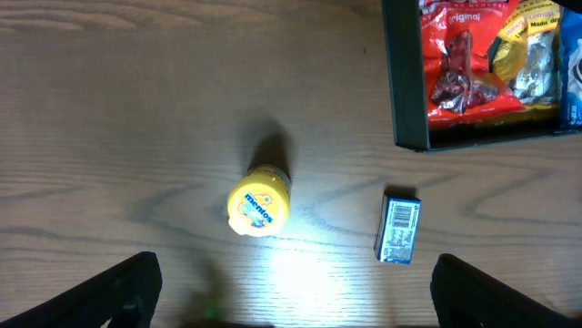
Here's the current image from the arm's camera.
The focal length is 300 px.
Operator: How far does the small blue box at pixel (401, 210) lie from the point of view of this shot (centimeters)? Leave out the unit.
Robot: 33
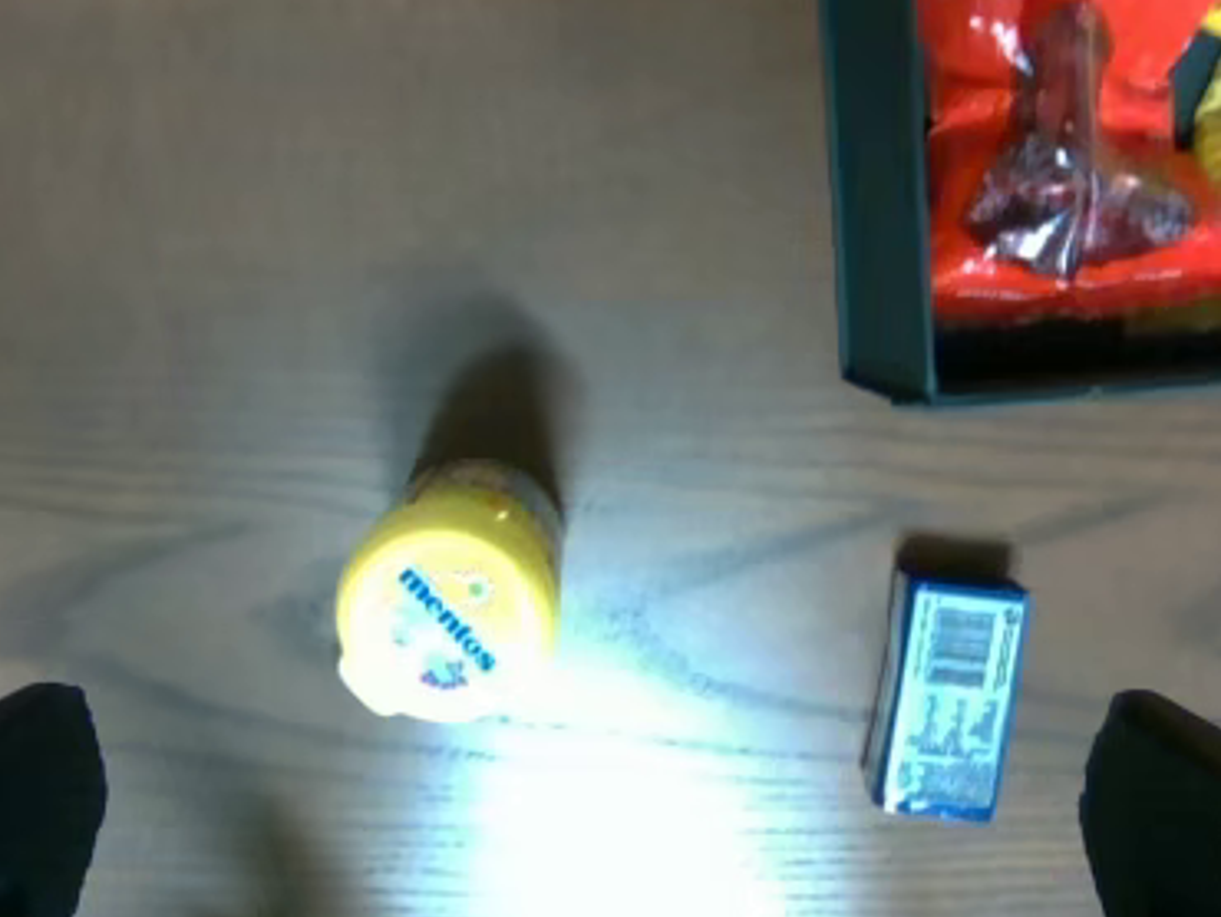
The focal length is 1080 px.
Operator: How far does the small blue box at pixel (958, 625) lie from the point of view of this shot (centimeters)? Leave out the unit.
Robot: 34
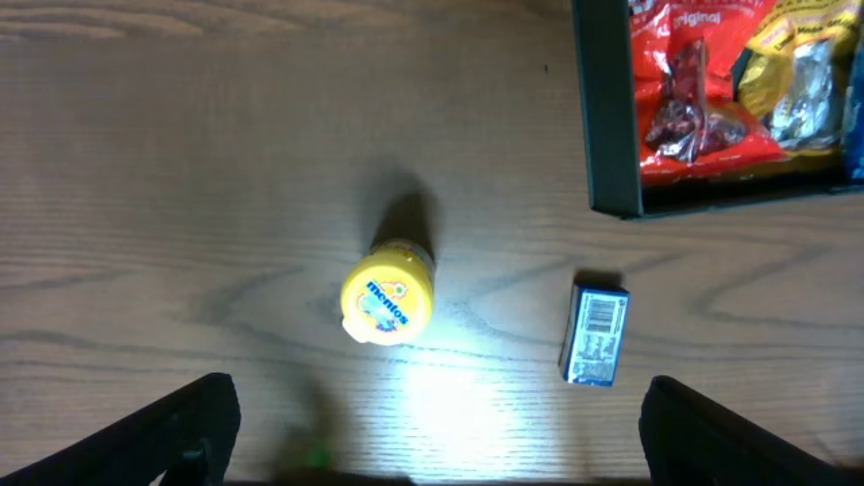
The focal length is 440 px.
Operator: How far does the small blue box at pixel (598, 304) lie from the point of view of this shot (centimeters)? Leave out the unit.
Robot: 33
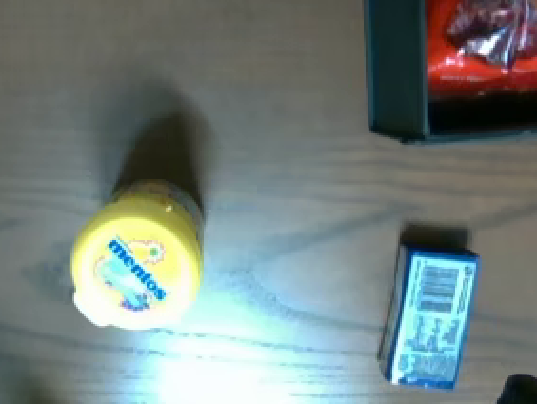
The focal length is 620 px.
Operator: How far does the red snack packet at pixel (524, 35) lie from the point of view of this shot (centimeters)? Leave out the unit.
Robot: 28
